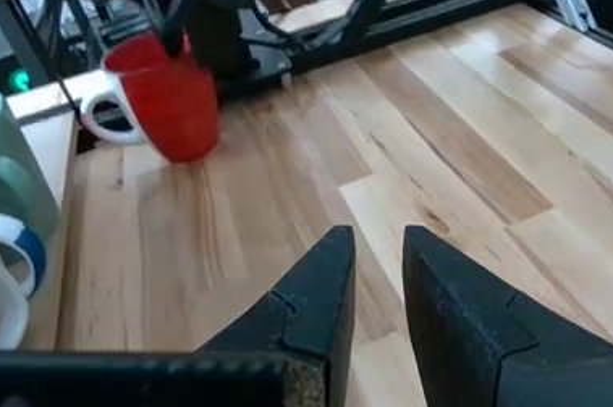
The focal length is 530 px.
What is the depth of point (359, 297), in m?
0.341
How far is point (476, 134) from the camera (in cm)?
45.3
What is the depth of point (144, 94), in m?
0.447
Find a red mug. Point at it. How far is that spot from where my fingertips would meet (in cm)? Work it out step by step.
Where the fingertips would meet: at (385, 251), depth ≈ 11.0 cm
Red mug: at (173, 99), depth ≈ 45.5 cm
Forward = object depth - fingertip depth = 45.5 - 11.0 = 34.5 cm
Right of the fingertips ≈ -15.2 cm
Down from the fingertips ≈ -7.2 cm
Total distance = √(forward² + right² + down²) = √(34.5² + (-15.2)² + (-7.2)²) = 38.4 cm
